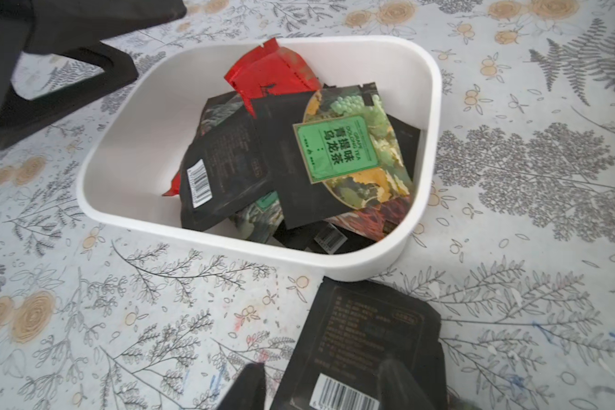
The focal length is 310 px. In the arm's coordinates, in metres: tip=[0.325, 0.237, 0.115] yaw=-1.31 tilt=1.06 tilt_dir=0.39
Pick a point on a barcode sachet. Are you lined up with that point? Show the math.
Barcode sachet: pixel (344, 347)
Where the gripper would land if it went straight down: (360, 397)
Offset right in the image ≈ -0.009 m
Offset up in the image ≈ 0.024 m
Image right, in the arm's axes = (cos(yaw), sin(yaw)) = (cos(-1.31), sin(-1.31)) = (0.258, -0.966)
Image up, in the arm's axes = (-sin(yaw), cos(yaw)) = (0.966, 0.258)
Move = offset right * image right + offset up * image up = -0.009 * (0.258, -0.966) + 0.024 * (0.966, 0.258) = (0.021, 0.015) m
Target = tip + move = (0.325, 0.237) + (0.021, 0.015) = (0.346, 0.252) m
Distance to move = sqrt(0.021^2 + 0.015^2) = 0.026 m
Lined up (within 0.02 m)? 0.026 >= 0.02, so no
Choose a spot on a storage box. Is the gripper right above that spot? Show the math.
Storage box: pixel (125, 152)
Where the gripper would land if it went straight down: (360, 397)
Offset right in the image ≈ -0.175 m
Offset up in the image ≈ 0.158 m
Image right, in the arm's axes = (cos(yaw), sin(yaw)) = (cos(-1.31), sin(-1.31)) = (0.258, -0.966)
Image up, in the arm's axes = (-sin(yaw), cos(yaw)) = (0.966, 0.258)
Move = offset right * image right + offset up * image up = -0.175 * (0.258, -0.966) + 0.158 * (0.966, 0.258) = (0.107, 0.210) m
Target = tip + move = (0.325, 0.237) + (0.107, 0.210) = (0.432, 0.447) m
Distance to move = sqrt(0.107^2 + 0.210^2) = 0.236 m
Lined up (within 0.02 m)? 0.236 >= 0.02, so no
